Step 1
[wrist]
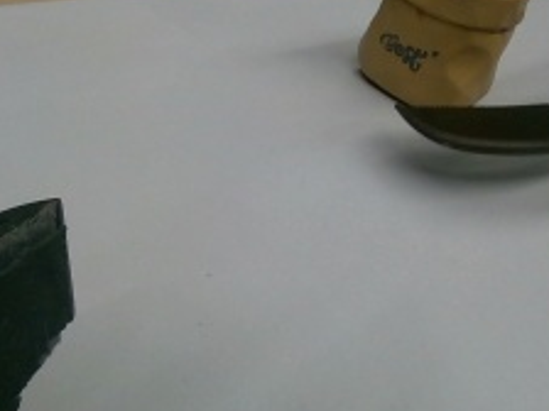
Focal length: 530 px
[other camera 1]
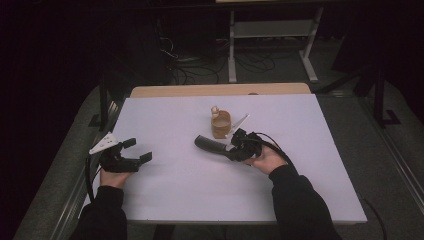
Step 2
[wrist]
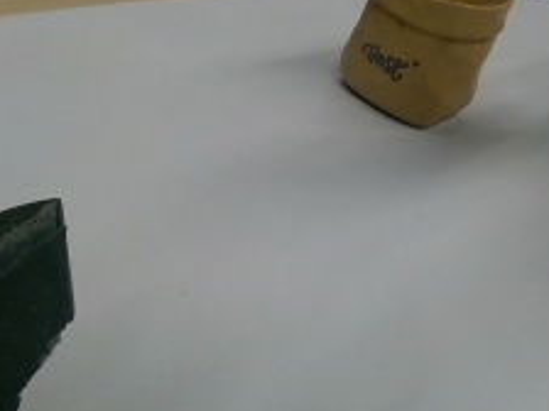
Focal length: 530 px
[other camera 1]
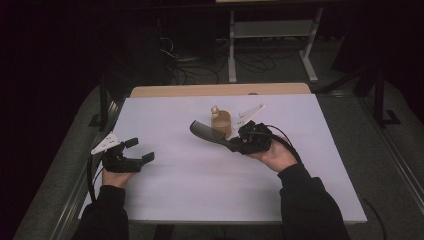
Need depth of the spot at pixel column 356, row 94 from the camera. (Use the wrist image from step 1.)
32.4 cm
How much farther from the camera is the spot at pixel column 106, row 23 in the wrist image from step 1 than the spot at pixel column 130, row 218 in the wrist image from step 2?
11.6 cm
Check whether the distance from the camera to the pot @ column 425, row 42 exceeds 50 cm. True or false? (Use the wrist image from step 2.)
False
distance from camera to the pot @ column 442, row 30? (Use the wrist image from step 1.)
28.5 cm
